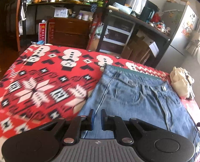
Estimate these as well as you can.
From the camera, how far is the jeans seen at <135, 97>?
[A] 0.259 m
[B] 0.183 m
[C] 0.130 m
Answer: [A] 0.259 m
Range to the red patterned blanket seen at <36, 81>?
[A] 0.351 m
[B] 0.217 m
Answer: [B] 0.217 m
Determine the distance from the jeans seen at <135, 97> to pixel <153, 36>.
[A] 3.050 m
[B] 1.432 m
[C] 13.829 m
[D] 6.495 m
Answer: [B] 1.432 m
distance from camera to pixel <90, 103>?
[A] 0.122 m
[B] 0.212 m
Answer: [B] 0.212 m
What's the distance between pixel <102, 50> and the red patterned blanket seen at <36, 81>?
[A] 0.428 m
[B] 1.463 m
[C] 0.791 m
[D] 0.231 m
Answer: [B] 1.463 m
What's the camera depth reading for pixel <96, 20>?
[A] 0.667 m
[B] 1.860 m
[C] 0.399 m
[D] 1.114 m
Answer: [D] 1.114 m
What's the range from the camera to pixel <29, 71>?
[A] 0.234 m
[B] 0.495 m
Answer: [A] 0.234 m
